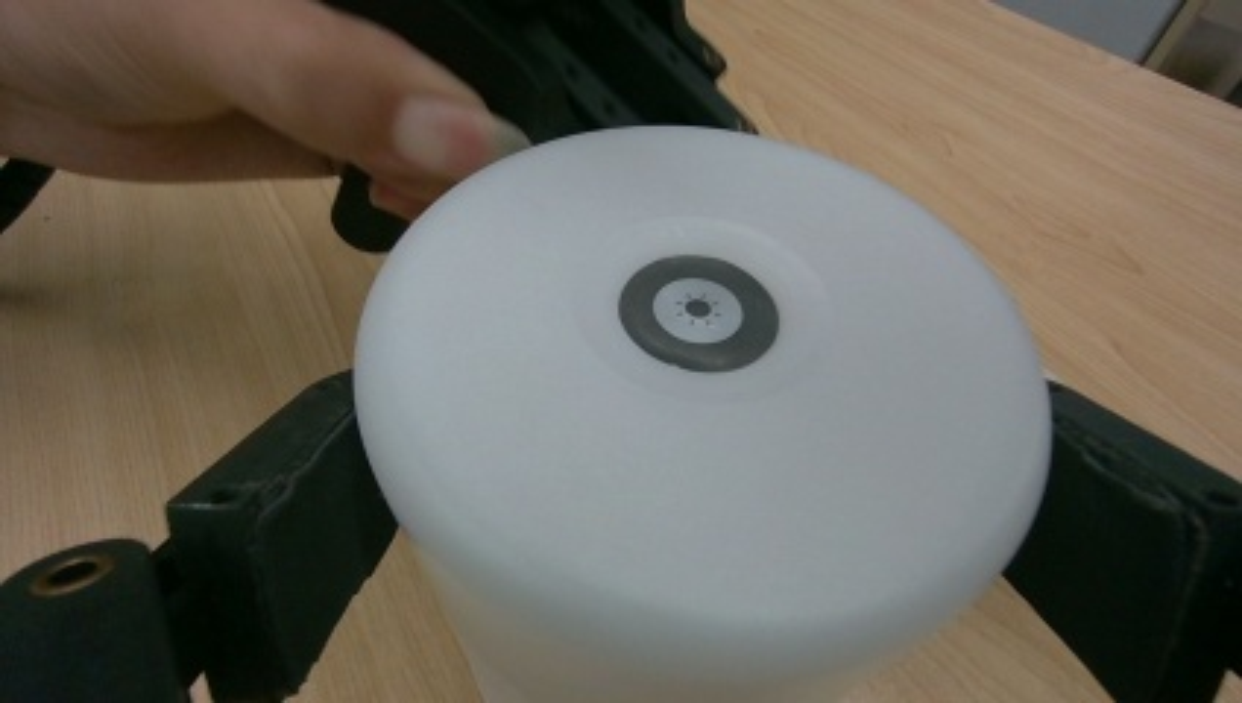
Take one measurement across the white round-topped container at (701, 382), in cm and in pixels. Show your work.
Physical size ≈ 7.2 cm
Edge pixels: (361, 414), (1047, 414)
Size in the image = 1047 − 361 = 686 px
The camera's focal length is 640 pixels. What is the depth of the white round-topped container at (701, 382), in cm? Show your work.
Distance from the camera = focal length × physical size ÷ size in the image = 640 × 7.2 ÷ 686 = 6.7 cm
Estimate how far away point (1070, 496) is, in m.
0.071
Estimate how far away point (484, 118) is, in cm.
11.3
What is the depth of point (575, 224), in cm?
7.9
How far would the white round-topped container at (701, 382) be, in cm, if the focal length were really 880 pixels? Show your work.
Distance from the camera = focal length × physical size ÷ size in the image = 880 × 7.2 ÷ 686 = 9.2 cm
